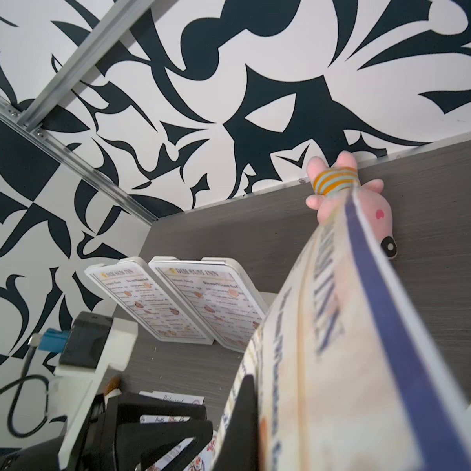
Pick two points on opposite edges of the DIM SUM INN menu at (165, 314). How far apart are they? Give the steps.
Physical size ~ 20.8 cm
Endpoints: (112, 264), (196, 342)
Size in pixels = sqrt((196 - 112)**2 + (342 - 264)**2) = 115 px
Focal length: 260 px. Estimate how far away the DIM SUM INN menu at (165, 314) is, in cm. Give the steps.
Depth = focal length * physical size / size in pixels = 260 * 20.8 / 115 = 47.0 cm
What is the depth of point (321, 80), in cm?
45.8
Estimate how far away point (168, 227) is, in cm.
83.7
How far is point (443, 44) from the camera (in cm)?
38.3
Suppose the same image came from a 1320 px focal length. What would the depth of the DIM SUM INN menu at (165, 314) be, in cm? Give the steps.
Depth = focal length * physical size / size in pixels = 1320 * 20.8 / 115 = 238.7 cm
